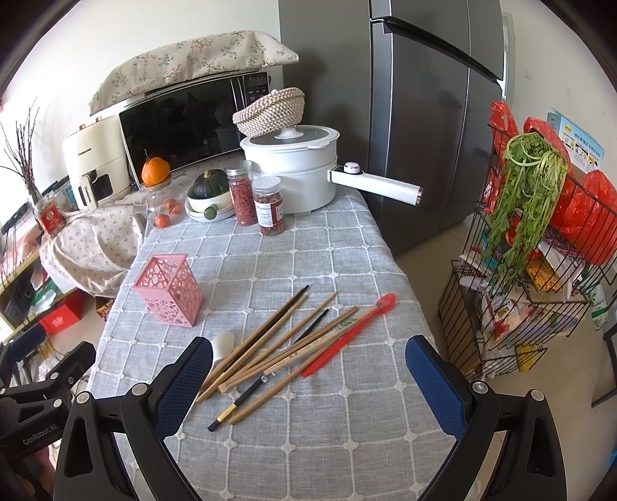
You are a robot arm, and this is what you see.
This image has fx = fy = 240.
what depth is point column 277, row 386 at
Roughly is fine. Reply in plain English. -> The estimated depth of point column 277, row 386 from the camera is 11 inches.
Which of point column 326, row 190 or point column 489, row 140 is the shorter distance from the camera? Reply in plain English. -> In the comparison between point column 326, row 190 and point column 489, row 140, the closer to the camera is point column 326, row 190.
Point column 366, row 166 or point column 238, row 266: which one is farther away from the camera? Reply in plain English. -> Of point column 366, row 166 and point column 238, row 266, the camera is farther from point column 366, row 166.
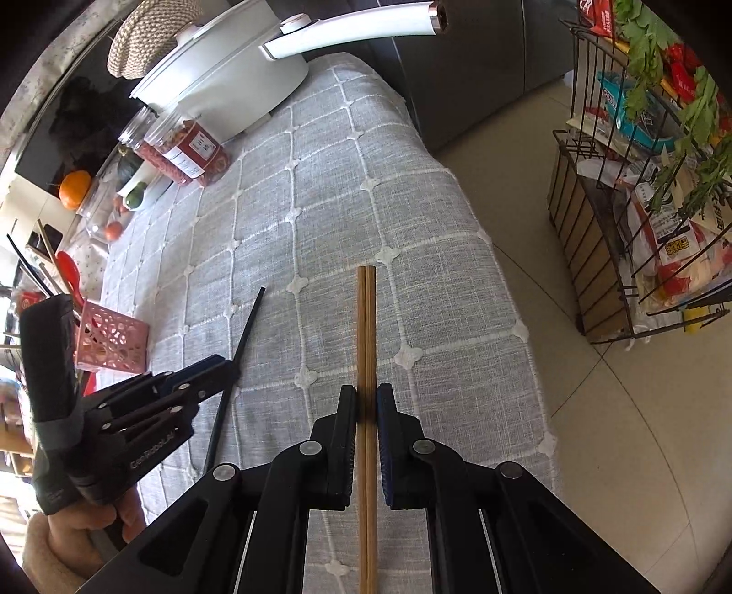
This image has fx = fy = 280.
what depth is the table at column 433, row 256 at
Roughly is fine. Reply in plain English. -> The estimated depth of the table at column 433, row 256 from the camera is 7 inches.
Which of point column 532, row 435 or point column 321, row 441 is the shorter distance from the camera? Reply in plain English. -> In the comparison between point column 532, row 435 and point column 321, row 441, the closer to the camera is point column 321, row 441.
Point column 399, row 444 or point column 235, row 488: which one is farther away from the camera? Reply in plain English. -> Of point column 399, row 444 and point column 235, row 488, the camera is farther from point column 399, row 444.
